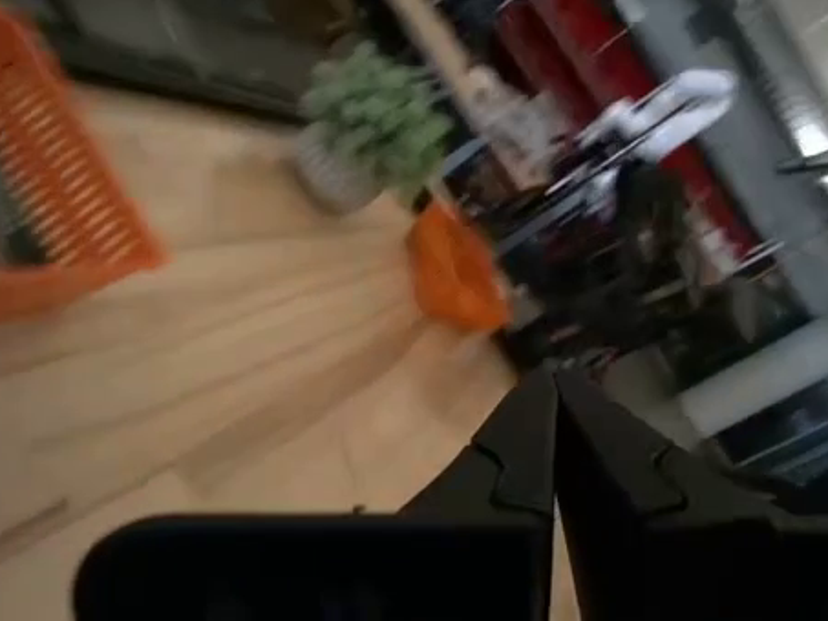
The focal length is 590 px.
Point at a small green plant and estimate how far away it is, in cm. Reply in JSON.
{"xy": [371, 94], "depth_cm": 54.0}
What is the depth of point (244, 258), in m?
0.43
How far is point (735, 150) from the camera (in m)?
4.08
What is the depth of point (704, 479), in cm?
6.5
